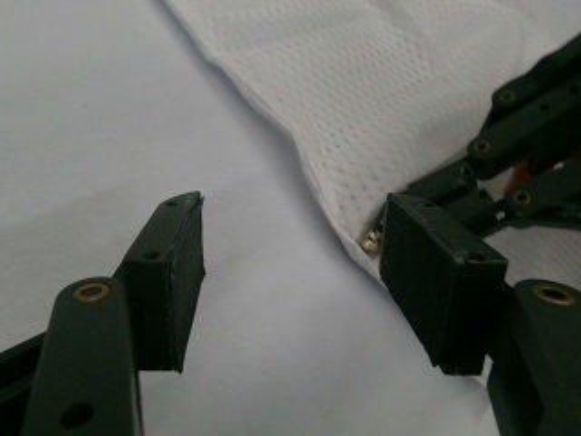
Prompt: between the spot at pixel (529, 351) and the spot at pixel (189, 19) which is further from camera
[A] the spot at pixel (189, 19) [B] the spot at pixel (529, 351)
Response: A

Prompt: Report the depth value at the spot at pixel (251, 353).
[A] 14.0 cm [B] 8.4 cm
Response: A

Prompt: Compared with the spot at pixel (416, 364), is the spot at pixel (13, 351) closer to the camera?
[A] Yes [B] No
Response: A

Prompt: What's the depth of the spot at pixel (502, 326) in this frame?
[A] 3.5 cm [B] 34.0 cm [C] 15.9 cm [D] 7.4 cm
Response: D

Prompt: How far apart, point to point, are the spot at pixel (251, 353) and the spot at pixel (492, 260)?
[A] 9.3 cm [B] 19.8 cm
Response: A

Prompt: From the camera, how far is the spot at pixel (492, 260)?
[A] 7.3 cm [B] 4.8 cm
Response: A

